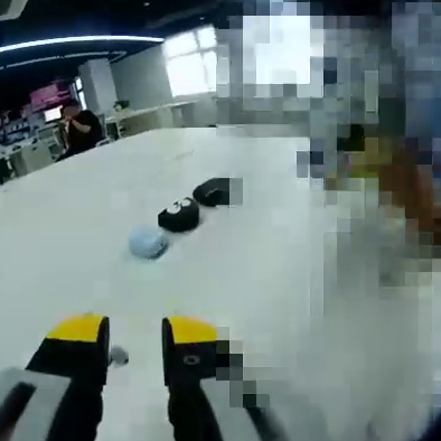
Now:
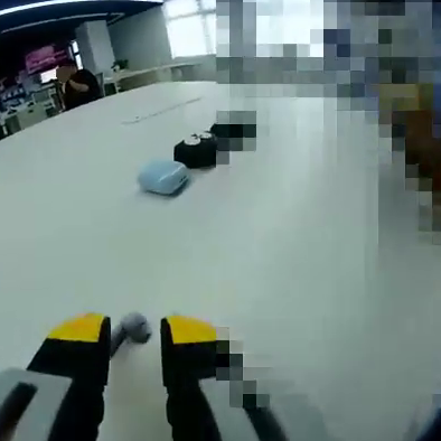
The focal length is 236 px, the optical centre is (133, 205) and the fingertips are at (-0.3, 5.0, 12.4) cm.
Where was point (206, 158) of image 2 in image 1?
[187, 223]
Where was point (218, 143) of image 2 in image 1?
[200, 208]
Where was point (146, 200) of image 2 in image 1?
[134, 261]
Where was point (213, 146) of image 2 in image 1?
[193, 212]
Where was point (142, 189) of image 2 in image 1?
[130, 252]
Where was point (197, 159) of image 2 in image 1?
[179, 225]
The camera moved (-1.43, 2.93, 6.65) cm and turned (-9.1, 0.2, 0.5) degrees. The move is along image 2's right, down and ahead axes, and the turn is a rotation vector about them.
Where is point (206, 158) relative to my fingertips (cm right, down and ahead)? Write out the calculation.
Same point in image 1: (187, 223)
Lens distortion: too large to triangulate
Depth ≈ 27.6 cm
Right of the camera ≈ 8.9 cm
Down from the camera ≈ -5.8 cm
From the fingertips = (right, down, depth) − fingertips = (8.9, -5.8, 27.6) − (-0.3, 5.0, 12.4) = (9.2, -10.8, 15.2) cm
Is that point where the fingertips would close? no
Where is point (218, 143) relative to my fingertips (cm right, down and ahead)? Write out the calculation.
Same point in image 1: (200, 208)
Lens distortion: too large to triangulate
Depth ≈ 28.2 cm
Right of the camera ≈ 10.9 cm
Down from the camera ≈ -7.9 cm
From the fingertips = (right, down, depth) − fingertips = (10.9, -7.9, 28.2) − (-0.3, 5.0, 12.4) = (11.2, -12.9, 15.8) cm
Is that point where the fingertips would close? no
